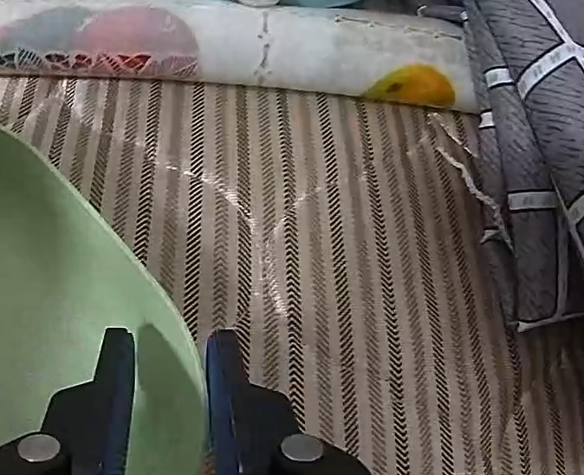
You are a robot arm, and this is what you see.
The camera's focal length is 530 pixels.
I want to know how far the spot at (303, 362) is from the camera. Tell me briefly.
Roughly 155 mm from the viewpoint.

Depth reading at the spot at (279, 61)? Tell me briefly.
Close to 182 mm.

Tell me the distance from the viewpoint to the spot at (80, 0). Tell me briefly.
165 mm from the camera.

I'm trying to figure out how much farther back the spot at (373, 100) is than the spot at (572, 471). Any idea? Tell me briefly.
Close to 46 mm.

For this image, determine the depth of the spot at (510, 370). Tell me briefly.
Close to 172 mm.

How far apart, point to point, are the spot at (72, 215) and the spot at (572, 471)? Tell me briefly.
My estimate is 186 mm.

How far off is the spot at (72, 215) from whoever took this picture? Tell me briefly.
127 mm.

